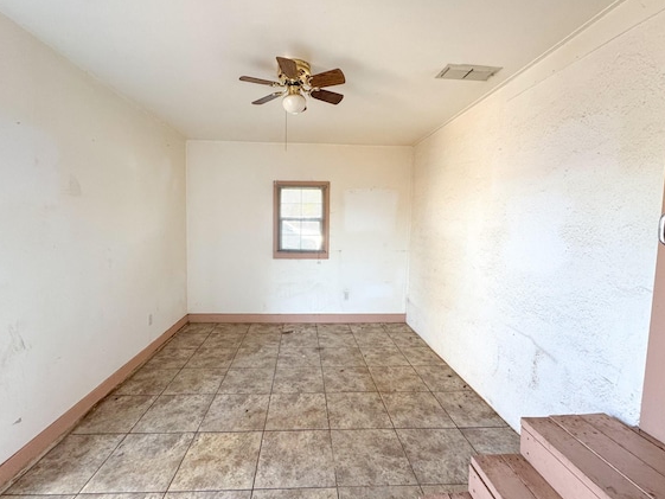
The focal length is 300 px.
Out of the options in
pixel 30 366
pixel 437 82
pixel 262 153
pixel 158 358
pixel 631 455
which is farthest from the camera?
pixel 262 153

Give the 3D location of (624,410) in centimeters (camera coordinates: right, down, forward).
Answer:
(135, 74, 150)

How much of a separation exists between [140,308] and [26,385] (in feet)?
4.33

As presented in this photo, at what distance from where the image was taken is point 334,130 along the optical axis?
3.63 metres

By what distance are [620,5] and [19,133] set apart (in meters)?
3.21

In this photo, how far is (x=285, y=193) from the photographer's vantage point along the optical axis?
4.34 metres

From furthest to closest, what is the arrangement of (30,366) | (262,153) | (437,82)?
(262,153)
(437,82)
(30,366)

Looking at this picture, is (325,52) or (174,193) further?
(174,193)

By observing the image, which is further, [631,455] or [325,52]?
[325,52]

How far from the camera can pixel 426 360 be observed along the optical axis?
3375 millimetres

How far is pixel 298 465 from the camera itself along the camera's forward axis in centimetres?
187

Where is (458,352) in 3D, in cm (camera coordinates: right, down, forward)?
(122, 101, 307)

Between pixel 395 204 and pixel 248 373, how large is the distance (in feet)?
9.76

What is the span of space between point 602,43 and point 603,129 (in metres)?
0.45

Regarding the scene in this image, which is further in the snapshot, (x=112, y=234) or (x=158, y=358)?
(x=158, y=358)

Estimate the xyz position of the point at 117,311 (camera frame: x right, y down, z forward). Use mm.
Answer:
(-1936, 549, 2609)

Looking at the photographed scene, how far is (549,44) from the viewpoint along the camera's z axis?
1813 mm

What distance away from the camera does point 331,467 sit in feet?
6.14

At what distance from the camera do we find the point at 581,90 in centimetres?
170

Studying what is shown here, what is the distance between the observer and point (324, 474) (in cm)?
182

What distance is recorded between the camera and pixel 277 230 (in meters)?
4.35

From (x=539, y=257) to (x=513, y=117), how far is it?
104 cm

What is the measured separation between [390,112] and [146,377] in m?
3.50
